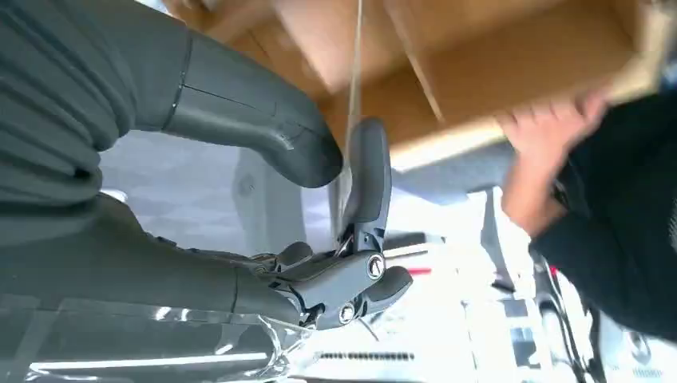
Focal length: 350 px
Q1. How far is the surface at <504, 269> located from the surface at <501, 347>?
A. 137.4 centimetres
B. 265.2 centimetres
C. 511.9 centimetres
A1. B

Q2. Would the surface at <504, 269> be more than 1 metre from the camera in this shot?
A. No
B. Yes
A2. B

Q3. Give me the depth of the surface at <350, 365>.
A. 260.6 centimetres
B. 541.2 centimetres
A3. B

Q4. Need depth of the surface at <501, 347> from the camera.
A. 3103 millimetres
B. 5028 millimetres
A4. B

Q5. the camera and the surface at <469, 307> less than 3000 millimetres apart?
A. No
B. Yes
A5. A

